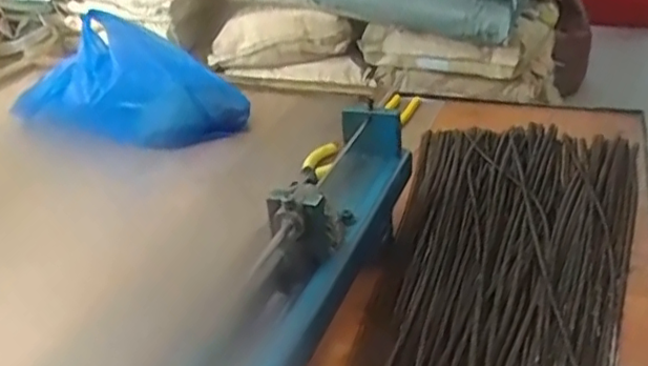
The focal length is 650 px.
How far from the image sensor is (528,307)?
64.7 centimetres

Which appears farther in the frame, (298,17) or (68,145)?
(298,17)

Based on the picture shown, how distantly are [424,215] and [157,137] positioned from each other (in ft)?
1.471

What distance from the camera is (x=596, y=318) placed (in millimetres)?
619

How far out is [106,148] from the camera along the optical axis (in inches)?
40.13

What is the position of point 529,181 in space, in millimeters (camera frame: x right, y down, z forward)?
(269, -2, 847)

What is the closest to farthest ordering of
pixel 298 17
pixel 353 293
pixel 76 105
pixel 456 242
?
pixel 353 293
pixel 456 242
pixel 76 105
pixel 298 17

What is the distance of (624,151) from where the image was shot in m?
0.899

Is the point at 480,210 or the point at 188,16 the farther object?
the point at 188,16

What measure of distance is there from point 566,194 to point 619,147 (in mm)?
147

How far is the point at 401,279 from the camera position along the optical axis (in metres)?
0.708

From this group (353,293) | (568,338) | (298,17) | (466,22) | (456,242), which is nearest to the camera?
(568,338)

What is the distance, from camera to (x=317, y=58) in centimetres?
180.7

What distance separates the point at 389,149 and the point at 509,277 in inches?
7.80

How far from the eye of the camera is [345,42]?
5.728 ft

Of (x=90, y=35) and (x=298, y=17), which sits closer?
(x=90, y=35)

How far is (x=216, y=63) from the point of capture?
1877 millimetres

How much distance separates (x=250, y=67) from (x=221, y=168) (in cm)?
83.1

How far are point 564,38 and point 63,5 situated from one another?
1.891 meters

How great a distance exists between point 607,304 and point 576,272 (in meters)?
0.048

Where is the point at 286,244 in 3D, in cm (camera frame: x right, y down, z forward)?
(-3.5, 5.6, 60.3)

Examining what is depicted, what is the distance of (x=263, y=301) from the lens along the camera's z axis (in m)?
0.627

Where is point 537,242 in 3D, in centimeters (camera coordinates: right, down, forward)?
(23.7, 6.6, 71.9)
